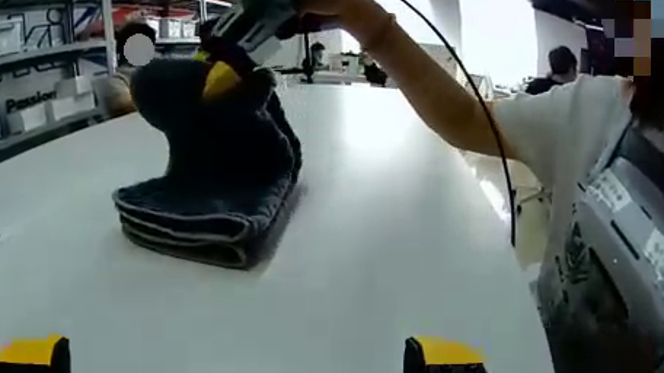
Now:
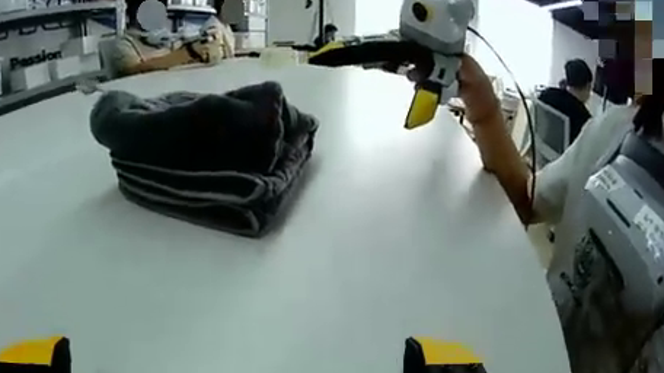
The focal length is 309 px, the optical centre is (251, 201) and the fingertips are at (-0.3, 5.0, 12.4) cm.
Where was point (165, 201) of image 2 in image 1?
[164, 242]
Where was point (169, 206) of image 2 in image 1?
[168, 246]
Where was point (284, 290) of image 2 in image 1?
[276, 311]
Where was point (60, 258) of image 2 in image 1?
[74, 296]
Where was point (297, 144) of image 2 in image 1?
[282, 178]
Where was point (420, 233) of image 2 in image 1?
[405, 250]
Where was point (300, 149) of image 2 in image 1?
[284, 182]
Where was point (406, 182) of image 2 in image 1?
[396, 198]
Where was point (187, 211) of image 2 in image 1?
[185, 250]
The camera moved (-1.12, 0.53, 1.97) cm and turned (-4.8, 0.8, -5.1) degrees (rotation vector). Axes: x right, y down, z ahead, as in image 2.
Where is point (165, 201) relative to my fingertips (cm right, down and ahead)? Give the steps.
Same point in image 1: (164, 242)
Lens distortion: small
Corrected for the turn = (164, 242) rotated by (4.8, -0.8, 5.1) degrees = (158, 208)
Disparity in x = 158 - 165 = -7 px, too small to triangulate
Estimated depth: about 24.7 cm
Right of the camera: about -7.1 cm
Down from the camera: about 0.0 cm
Offset = (right, down, depth) - fingertips = (-7.1, 0.0, 24.7) - (-0.3, 5.0, 12.4) = (-6.8, -5.0, 12.3) cm
Would closing now pinch that exact spot? no
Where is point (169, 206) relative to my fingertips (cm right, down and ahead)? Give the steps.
Same point in image 1: (168, 246)
Lens distortion: small
Corrected for the turn = (168, 246) rotated by (4.8, -0.8, 5.1) degrees = (161, 212)
Disparity in x = 161 - 169 = -8 px, too small to triangulate
Estimated depth: about 24.9 cm
Right of the camera: about -6.8 cm
Down from the camera: about 0.4 cm
Offset = (right, down, depth) - fingertips = (-6.8, 0.4, 24.9) - (-0.3, 5.0, 12.4) = (-6.5, -4.6, 12.5) cm
Would closing now pinch that exact spot? no
